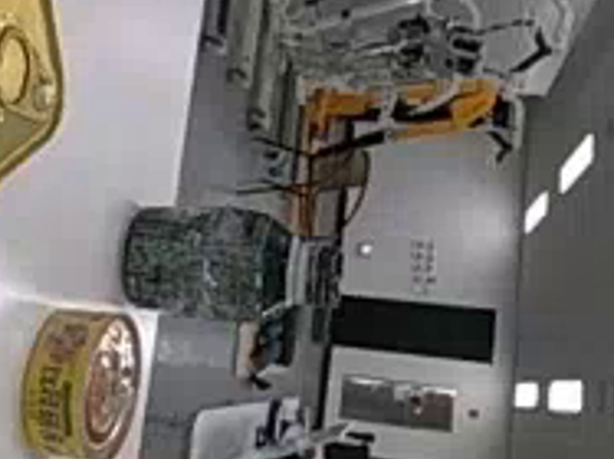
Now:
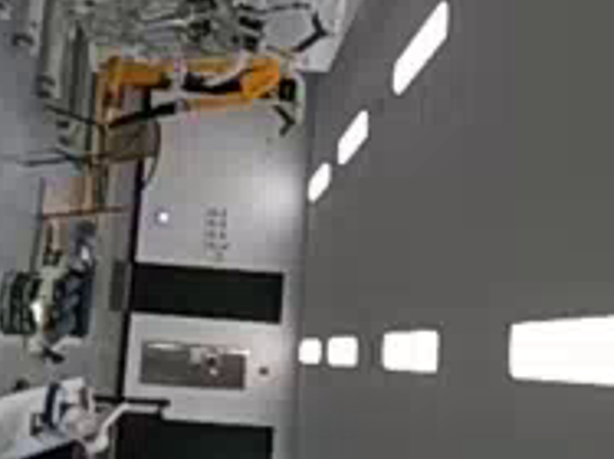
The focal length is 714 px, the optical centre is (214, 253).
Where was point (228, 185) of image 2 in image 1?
[436, 216]
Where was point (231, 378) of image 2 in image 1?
[436, 419]
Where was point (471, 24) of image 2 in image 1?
out of view
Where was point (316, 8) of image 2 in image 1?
[540, 24]
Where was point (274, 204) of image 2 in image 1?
[485, 237]
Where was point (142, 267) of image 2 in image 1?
[344, 299]
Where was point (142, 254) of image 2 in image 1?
[344, 286]
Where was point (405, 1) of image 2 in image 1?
out of view
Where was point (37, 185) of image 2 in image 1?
hidden
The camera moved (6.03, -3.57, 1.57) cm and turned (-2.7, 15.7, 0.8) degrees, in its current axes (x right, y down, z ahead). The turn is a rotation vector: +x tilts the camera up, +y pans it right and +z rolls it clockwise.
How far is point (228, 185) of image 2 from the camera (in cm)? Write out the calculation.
Match in image 1: (436, 216)
Lens distortion: small
Without the rotation = (436, 216) rotated by (2.7, -15.7, -0.8) degrees = (233, 183)
Shift in x = 233 - 228 = 5 px, too small to triangulate
Depth ≈ 754.5 cm
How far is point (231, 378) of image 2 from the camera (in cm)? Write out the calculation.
Match in image 1: (436, 419)
Lens distortion: small
Without the rotation = (436, 419) rotated by (2.7, -15.7, -0.8) degrees = (234, 375)
Shift in x = 234 - 231 = 3 px, too small to triangulate
Depth ≈ 766.8 cm
